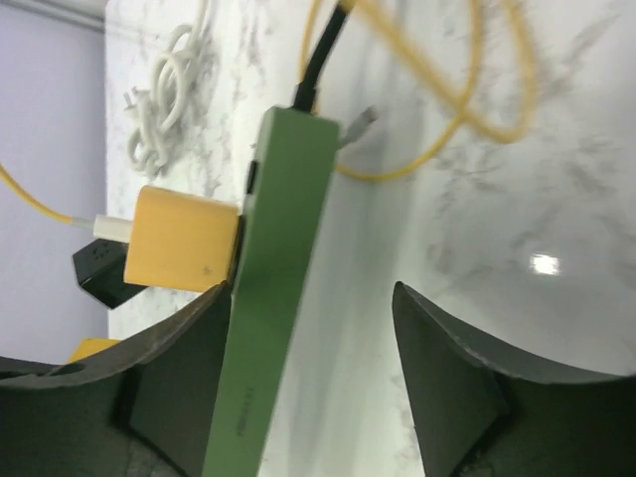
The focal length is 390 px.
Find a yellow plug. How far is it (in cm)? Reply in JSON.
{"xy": [184, 233], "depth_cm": 16.3}
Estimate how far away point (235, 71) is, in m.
0.302
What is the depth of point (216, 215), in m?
0.164
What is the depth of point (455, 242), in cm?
15.7
